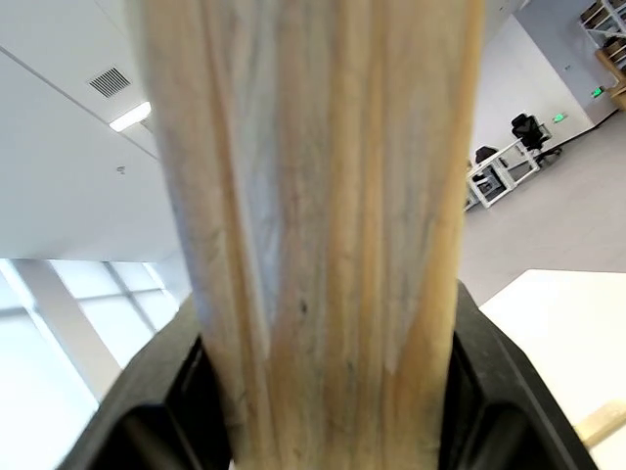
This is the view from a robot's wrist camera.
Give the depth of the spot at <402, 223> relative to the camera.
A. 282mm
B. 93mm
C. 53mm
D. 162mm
C. 53mm
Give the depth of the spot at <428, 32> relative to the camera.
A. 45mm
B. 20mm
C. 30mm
A. 45mm
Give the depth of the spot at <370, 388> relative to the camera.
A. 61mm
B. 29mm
A. 61mm
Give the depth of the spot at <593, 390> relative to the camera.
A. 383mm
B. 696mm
A. 383mm
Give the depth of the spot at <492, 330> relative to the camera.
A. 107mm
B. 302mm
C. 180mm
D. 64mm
D. 64mm
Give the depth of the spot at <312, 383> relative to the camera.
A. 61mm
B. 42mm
A. 61mm
